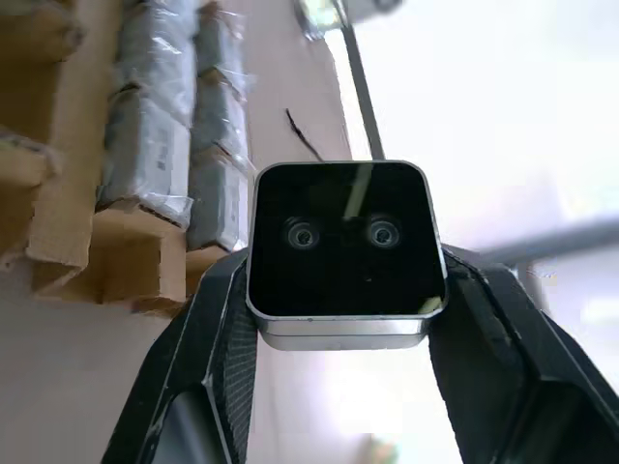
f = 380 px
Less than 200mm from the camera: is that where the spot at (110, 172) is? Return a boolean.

True

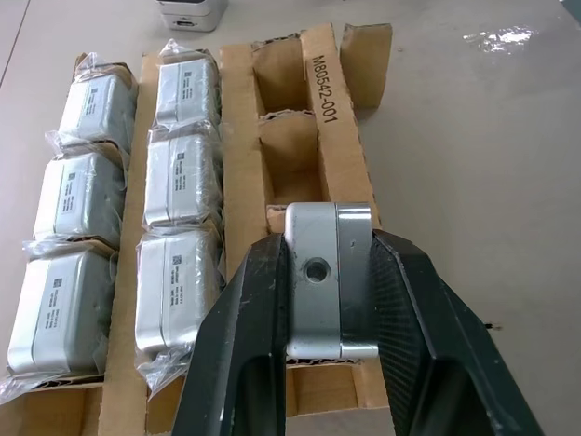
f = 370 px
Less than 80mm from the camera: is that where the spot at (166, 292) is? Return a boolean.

False

